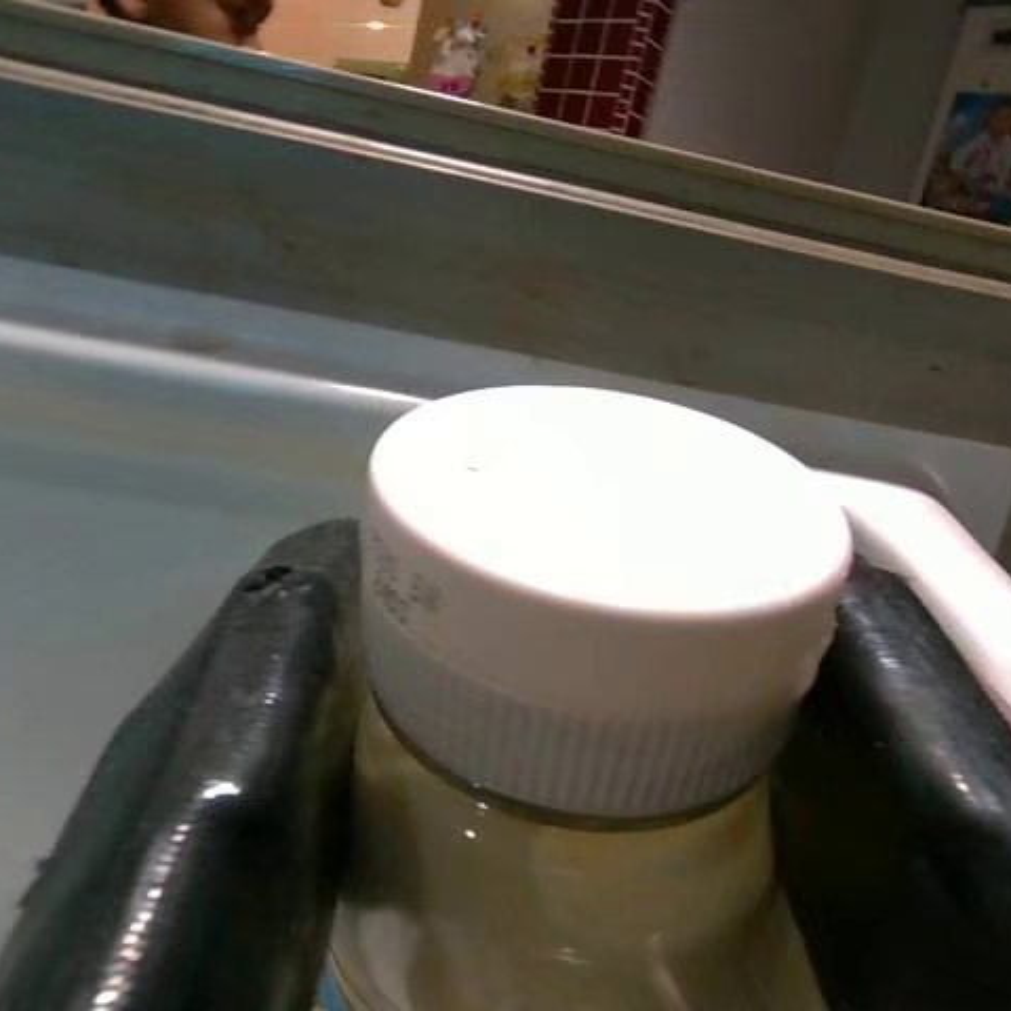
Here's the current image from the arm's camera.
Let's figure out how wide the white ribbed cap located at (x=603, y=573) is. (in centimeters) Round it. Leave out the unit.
3
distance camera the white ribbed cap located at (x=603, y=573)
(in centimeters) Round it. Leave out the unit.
6
